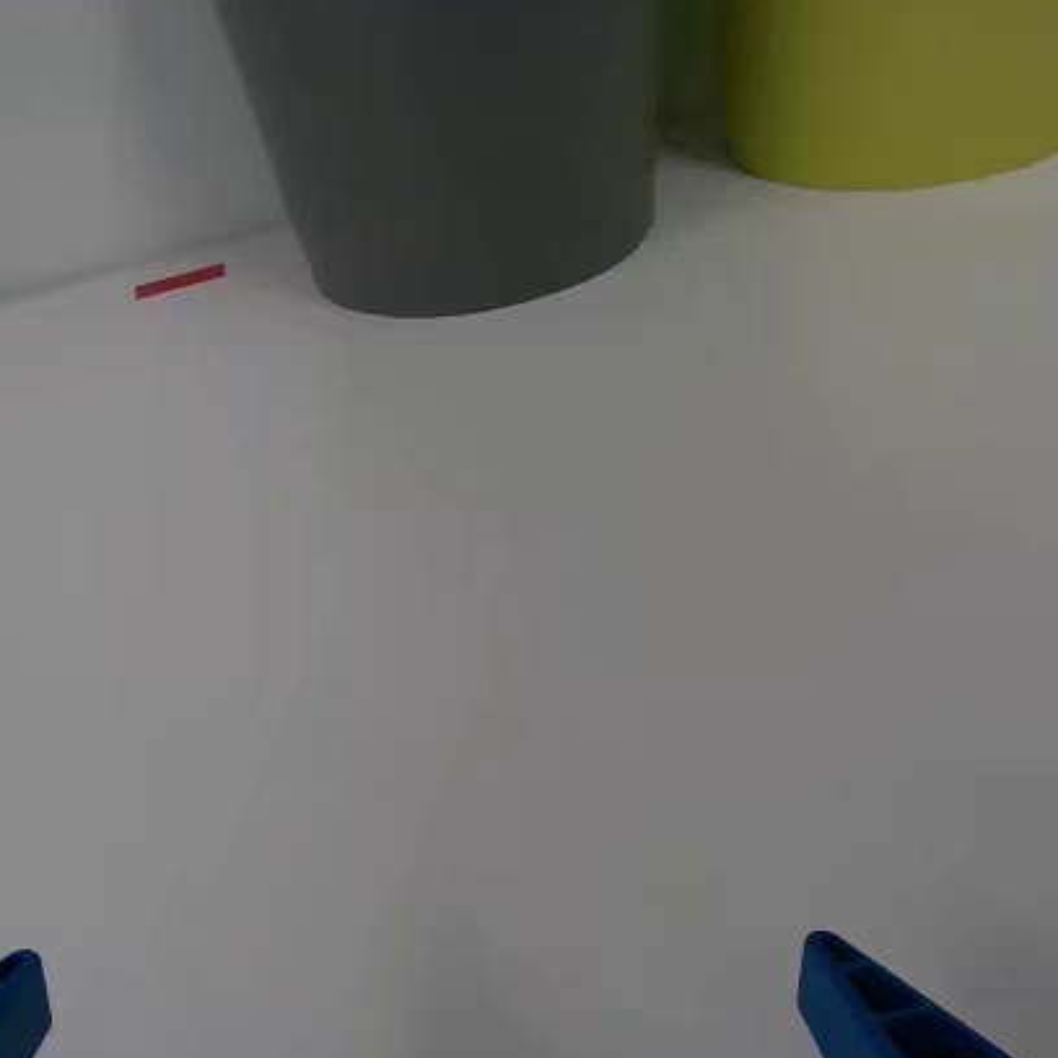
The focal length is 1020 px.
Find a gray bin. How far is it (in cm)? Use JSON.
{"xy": [439, 79], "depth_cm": 35.0}
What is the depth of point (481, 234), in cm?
39.0
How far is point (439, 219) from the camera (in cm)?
38.6
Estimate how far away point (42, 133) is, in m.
0.487
